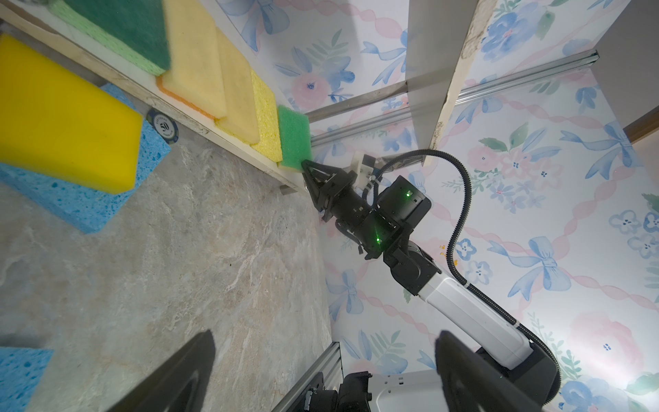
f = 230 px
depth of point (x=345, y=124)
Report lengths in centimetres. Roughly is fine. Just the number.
92
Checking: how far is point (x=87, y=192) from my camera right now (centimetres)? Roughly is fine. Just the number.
19
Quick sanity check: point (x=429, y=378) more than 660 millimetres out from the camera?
no
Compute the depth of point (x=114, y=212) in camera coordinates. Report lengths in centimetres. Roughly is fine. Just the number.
21
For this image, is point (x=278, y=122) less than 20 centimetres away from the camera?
no
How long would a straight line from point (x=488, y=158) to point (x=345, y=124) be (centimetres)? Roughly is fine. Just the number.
52
